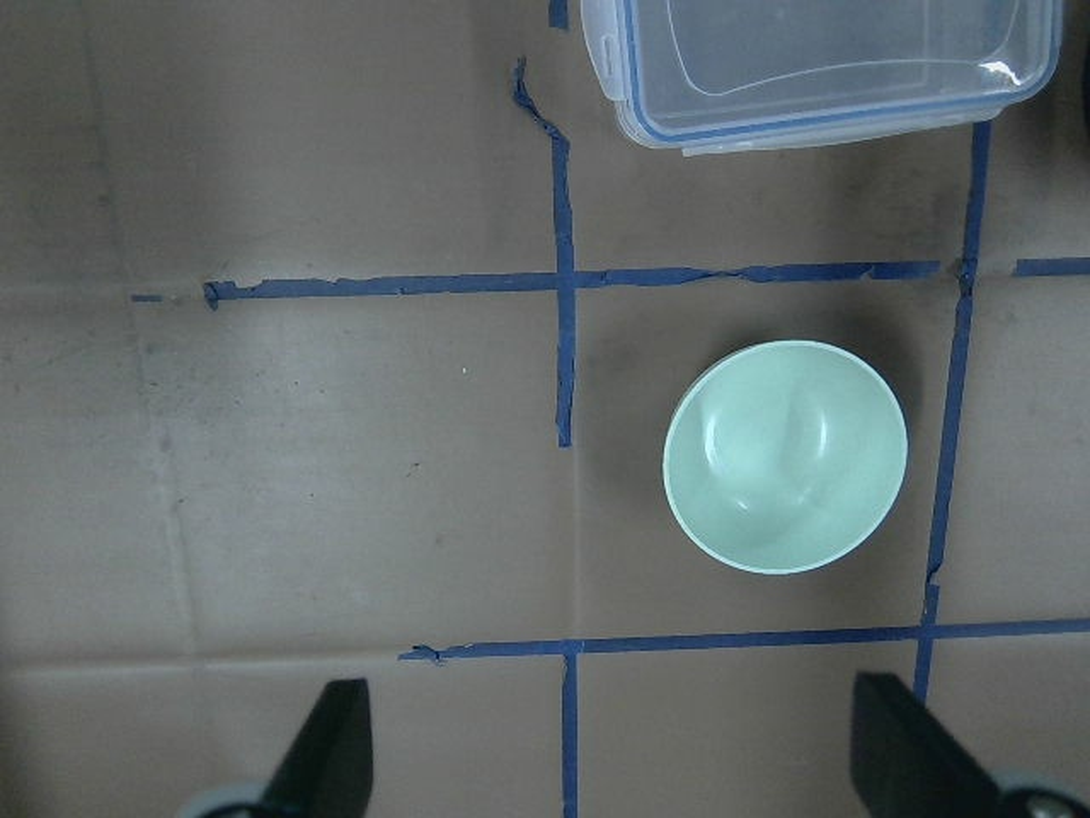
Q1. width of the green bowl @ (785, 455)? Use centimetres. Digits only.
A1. 13.4

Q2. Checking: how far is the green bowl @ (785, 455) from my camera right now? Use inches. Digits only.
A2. 19.1

